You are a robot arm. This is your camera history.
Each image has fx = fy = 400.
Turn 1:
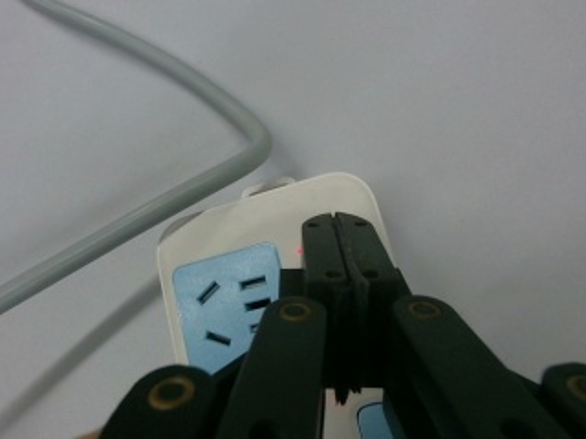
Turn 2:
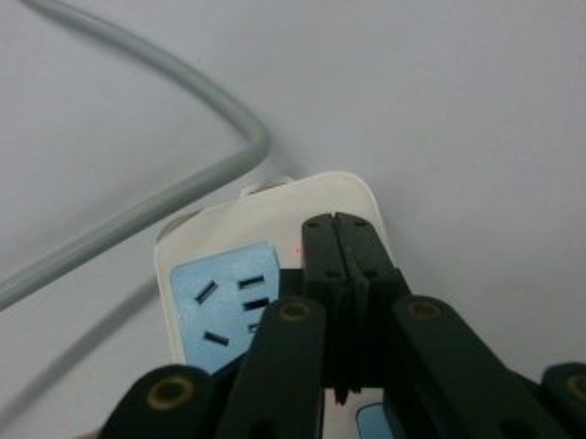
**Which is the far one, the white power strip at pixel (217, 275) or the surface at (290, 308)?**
white power strip at pixel (217, 275)

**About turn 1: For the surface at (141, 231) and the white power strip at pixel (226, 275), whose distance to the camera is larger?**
surface at (141, 231)

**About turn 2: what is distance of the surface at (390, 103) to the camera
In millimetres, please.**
147

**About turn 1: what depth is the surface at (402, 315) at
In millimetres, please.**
70

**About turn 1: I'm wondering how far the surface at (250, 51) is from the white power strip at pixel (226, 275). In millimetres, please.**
96

